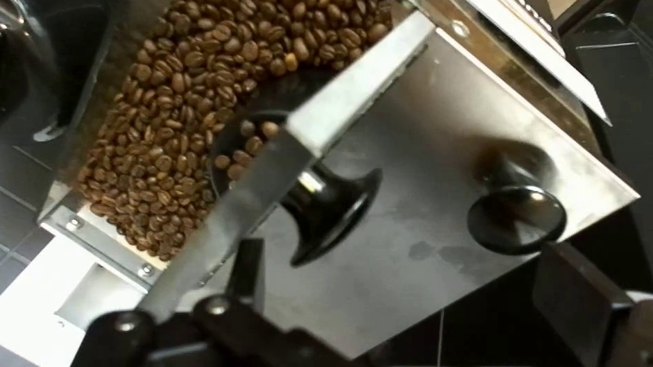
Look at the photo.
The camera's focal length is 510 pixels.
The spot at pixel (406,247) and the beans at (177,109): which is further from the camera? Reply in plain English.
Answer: Looks like the beans at (177,109).
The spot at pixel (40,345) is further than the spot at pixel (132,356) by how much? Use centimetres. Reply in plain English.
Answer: It's 32.3 cm farther away.
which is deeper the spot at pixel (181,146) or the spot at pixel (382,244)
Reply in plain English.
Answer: The spot at pixel (181,146) sits farther back.
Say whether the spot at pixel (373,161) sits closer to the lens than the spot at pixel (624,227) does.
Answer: Yes
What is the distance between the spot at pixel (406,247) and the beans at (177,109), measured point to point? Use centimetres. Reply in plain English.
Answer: Just about 14.9 cm.
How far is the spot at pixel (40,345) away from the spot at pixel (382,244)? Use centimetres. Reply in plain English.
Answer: The distance is about 33.3 cm.
